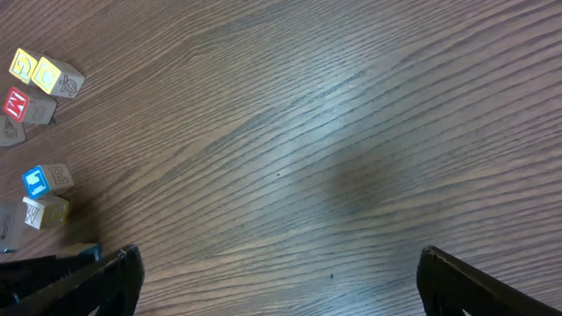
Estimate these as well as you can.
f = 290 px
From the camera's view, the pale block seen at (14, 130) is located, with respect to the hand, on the left.
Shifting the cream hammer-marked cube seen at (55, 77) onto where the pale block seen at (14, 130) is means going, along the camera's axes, 3 inches left, 2 inches down and 2 inches forward.
